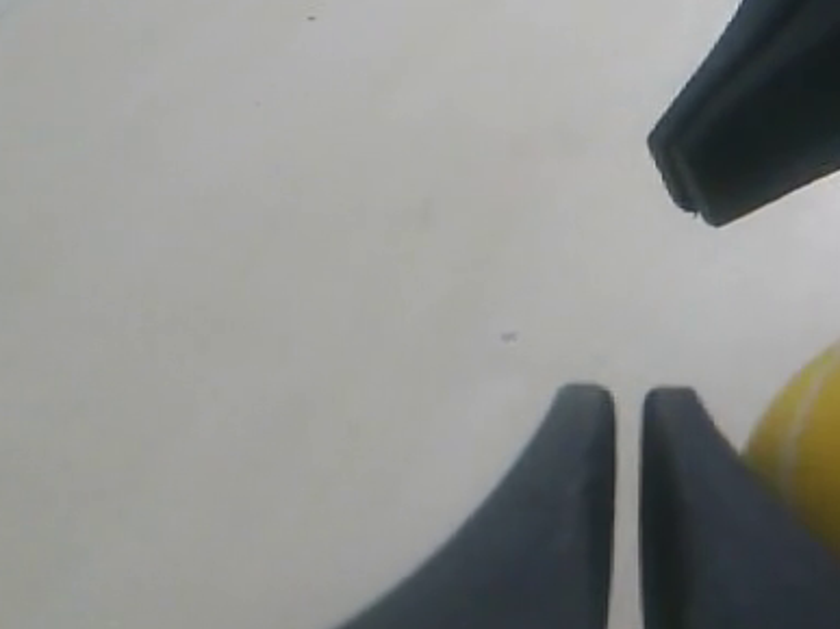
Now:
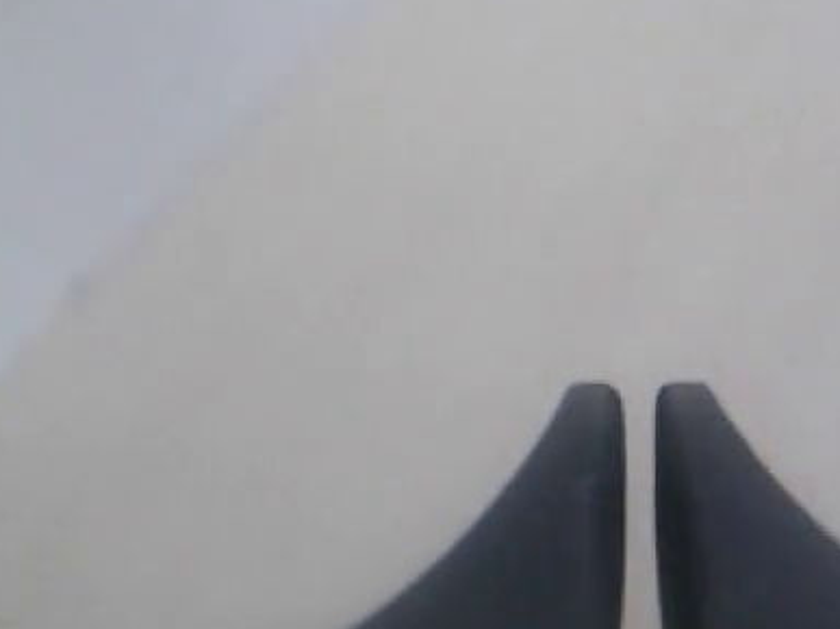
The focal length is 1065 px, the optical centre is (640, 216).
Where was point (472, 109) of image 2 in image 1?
[62, 151]
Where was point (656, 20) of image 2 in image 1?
[294, 53]
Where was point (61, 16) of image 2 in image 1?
out of view
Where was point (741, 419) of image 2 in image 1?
[372, 458]
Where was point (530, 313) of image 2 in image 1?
[115, 368]
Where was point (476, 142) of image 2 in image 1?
[64, 185]
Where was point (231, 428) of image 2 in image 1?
out of view
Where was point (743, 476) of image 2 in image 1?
on the gripper
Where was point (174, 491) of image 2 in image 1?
out of view
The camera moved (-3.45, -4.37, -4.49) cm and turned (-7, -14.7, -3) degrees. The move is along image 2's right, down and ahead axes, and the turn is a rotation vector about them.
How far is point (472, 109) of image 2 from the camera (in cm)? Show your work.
In image 1: (62, 151)
Lens distortion: small
Without the rotation = (62, 151) rotated by (7, 14.7, 3) degrees = (380, 10)
Parallax in y = 10 - 109 = -99 px
Pixels from centre = 10 - 216 = -206 px
Depth = (focal length * move down - pixels from centre * move ahead) / parallax = (1065 * (-4.37) - (-206) * (-4.49)) / (-99) = (-4654.05 - 924.94) / (-99) = -5578.99 / (-99) = 56.4 cm
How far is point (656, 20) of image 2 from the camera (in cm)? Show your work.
In image 1: (294, 53)
Lens distortion: small
Without the rotation = (294, 53) rotated by (7, 14.7, 3) degrees = (586, -84)
Parallax in y = -84 - 20 = -104 px
Pixels from centre = -84 - 216 = -300 px
Depth = (focal length * move down - pixels from centre * move ahead) / parallax = (1065 * (-4.37) - (-300) * (-4.49)) / (-104) = (-4654.05 - 1347) / (-104) = -6001.05 / (-104) = 57.7 cm
